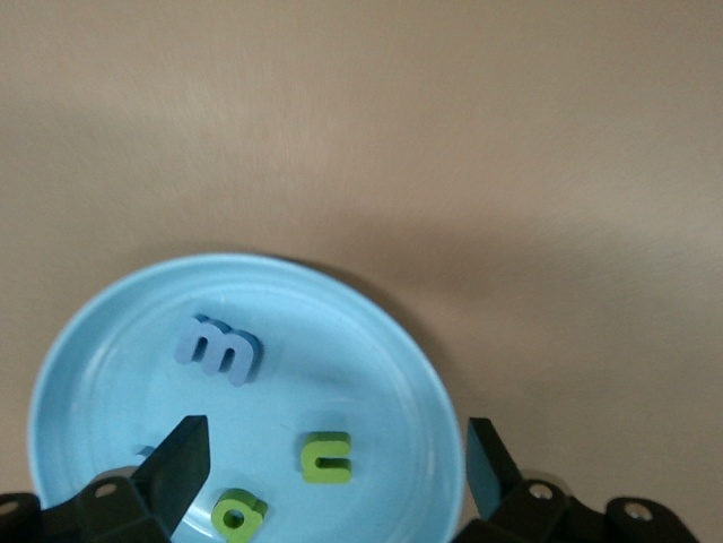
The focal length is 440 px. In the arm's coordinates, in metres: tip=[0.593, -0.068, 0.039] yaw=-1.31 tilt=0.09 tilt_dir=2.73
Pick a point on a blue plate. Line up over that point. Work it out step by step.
Blue plate: at (340, 339)
Spot straight below the gripper: (348, 391)
Gap right in the image ~ -0.003 m
Gap up in the image ~ 0.027 m
Image right, in the arm's axes = (cos(yaw), sin(yaw)) = (cos(-1.31), sin(-1.31)) = (0.258, -0.966)
Image up, in the arm's axes = (-sin(yaw), cos(yaw)) = (0.966, 0.258)
Move = gap right * image right + gap up * image up = -0.003 * (0.258, -0.966) + 0.027 * (0.966, 0.258) = (0.025, 0.010) m
Target = tip + move = (0.593, -0.068) + (0.025, 0.010) = (0.618, -0.058) m
Length of the move = sqrt(0.025**2 + 0.010**2) = 0.027 m
Already lined up (within 0.02 m)? 0.027 >= 0.02, so no
